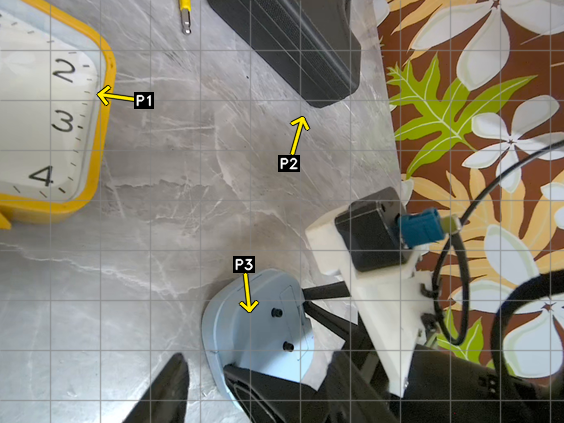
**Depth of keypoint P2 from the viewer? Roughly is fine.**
Somewhere near 36 centimetres.

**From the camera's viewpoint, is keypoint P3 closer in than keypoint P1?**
no

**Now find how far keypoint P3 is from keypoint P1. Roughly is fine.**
I get 16 centimetres.

